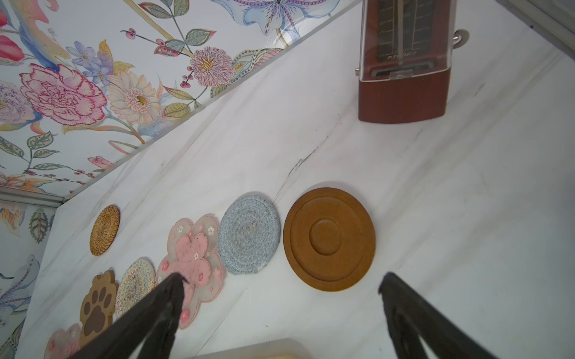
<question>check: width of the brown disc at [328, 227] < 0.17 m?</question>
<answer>Yes.</answer>
